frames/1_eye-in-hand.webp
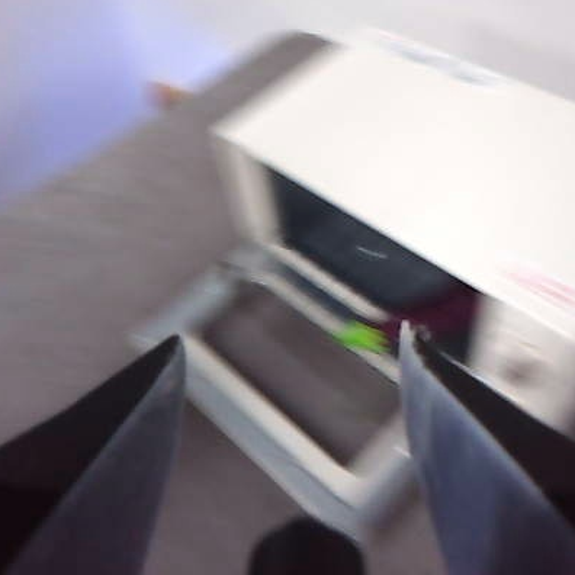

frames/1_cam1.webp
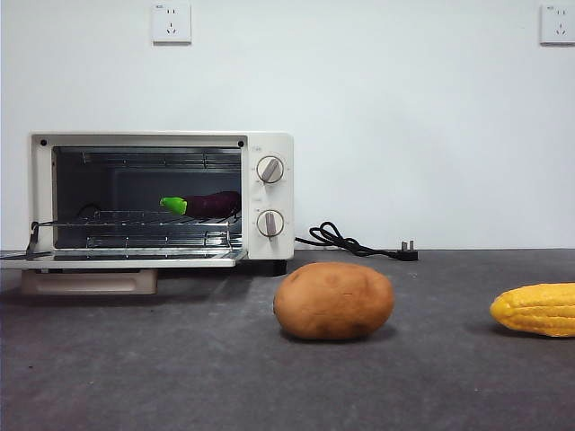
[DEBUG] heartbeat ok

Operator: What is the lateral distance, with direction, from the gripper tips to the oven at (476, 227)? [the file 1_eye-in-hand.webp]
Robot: 129 millimetres to the right.
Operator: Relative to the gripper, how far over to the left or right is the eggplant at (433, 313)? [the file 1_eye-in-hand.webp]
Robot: 111 millimetres to the right.
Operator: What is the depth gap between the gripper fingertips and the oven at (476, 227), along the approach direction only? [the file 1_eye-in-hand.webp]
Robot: 320 millimetres.
